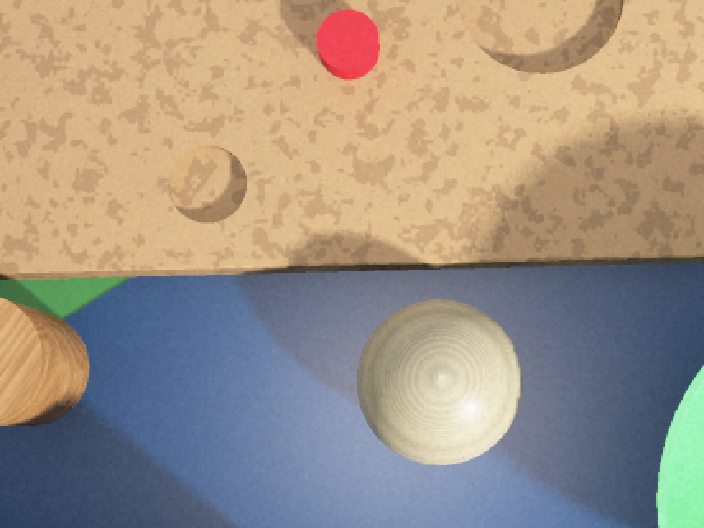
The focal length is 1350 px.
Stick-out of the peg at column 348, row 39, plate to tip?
0.3 in
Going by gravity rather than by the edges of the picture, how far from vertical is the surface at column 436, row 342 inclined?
65°
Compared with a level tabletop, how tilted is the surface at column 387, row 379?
39°
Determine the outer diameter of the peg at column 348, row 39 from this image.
0.6 in
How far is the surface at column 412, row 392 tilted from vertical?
68°
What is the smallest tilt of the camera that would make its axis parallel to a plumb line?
7°
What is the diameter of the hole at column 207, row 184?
0.7 in
